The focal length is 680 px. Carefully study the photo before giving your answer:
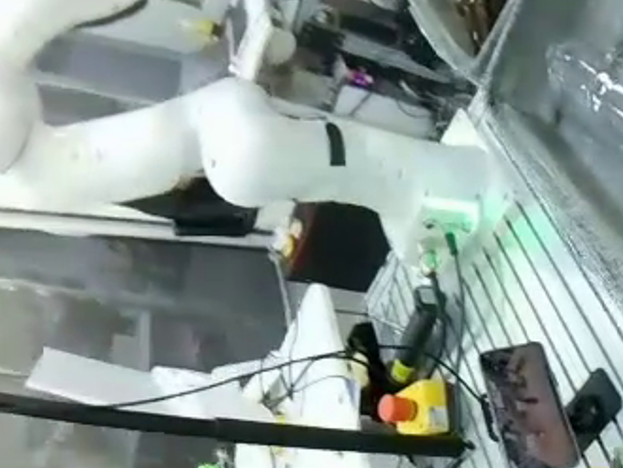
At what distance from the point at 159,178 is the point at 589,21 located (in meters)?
0.551

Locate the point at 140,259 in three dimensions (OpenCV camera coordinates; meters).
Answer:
(-1.092, 0.149, 4.264)

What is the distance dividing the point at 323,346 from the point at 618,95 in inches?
29.36

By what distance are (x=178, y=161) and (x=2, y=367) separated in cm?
322.0

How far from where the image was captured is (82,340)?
382.5 centimetres

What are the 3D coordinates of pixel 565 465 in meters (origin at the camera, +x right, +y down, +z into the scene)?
(0.238, 0.219, 0.589)

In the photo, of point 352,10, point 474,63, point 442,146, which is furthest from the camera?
point 352,10

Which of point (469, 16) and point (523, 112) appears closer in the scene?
point (523, 112)

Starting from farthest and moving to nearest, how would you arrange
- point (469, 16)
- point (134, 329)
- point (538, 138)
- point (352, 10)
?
1. point (134, 329)
2. point (352, 10)
3. point (469, 16)
4. point (538, 138)

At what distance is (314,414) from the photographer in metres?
1.112

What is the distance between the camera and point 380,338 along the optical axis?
1.143 m

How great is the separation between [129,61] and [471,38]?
433.4 centimetres

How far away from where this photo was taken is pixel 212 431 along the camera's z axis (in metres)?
0.608

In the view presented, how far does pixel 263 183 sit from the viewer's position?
850 mm

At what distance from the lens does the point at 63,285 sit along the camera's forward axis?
3970mm

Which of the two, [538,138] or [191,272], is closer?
[538,138]

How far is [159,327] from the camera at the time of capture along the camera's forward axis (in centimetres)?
405.7

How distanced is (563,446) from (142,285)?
12.483 feet

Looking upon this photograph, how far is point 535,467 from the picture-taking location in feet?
1.954

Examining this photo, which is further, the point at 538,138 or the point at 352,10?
the point at 352,10

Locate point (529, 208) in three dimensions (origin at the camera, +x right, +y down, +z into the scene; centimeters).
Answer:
(27.6, -3.5, 83.8)

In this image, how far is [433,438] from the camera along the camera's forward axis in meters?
0.696

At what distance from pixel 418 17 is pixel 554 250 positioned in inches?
12.61
